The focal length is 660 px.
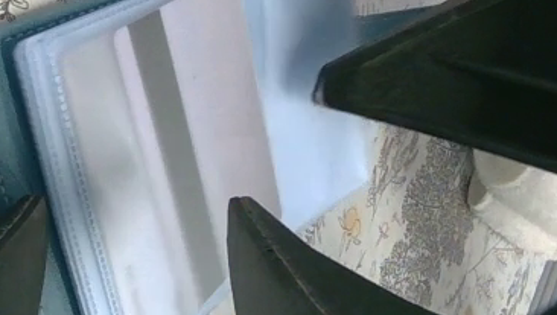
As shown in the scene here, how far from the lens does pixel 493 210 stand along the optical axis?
0.423 m

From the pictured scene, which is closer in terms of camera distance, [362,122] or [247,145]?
[247,145]

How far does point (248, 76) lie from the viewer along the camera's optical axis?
0.201 meters

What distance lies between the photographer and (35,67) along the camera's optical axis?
13.5cm

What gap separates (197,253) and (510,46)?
0.375 ft

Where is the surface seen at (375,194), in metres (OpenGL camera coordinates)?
(0.042, -0.016, -0.310)

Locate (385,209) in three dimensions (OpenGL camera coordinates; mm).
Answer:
(48, -24, -323)

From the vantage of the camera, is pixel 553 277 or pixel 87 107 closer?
pixel 87 107

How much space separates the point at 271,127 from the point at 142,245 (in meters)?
0.065

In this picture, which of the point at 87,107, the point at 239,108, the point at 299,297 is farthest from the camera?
the point at 239,108

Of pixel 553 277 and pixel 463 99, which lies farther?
pixel 553 277

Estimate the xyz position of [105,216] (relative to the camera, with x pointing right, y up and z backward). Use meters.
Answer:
(-0.042, -0.015, -0.157)

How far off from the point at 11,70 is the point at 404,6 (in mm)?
220

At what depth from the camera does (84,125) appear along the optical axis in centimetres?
14.8

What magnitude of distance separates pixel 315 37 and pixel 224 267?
8.7 cm

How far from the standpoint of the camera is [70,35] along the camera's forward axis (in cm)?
14.2

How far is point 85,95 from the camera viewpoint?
14.8cm

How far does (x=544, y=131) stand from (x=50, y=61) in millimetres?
154

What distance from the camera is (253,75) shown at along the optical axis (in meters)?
0.203

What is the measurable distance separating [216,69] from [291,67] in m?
0.040

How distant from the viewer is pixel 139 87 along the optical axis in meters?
0.162

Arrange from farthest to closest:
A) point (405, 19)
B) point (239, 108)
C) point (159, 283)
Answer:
point (405, 19) → point (239, 108) → point (159, 283)

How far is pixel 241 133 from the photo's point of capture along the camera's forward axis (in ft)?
0.658
